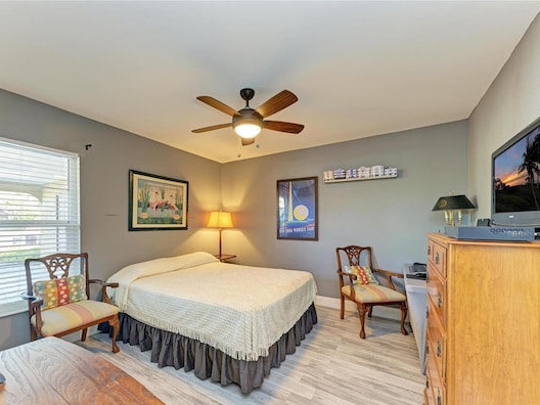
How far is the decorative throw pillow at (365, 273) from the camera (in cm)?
346.3
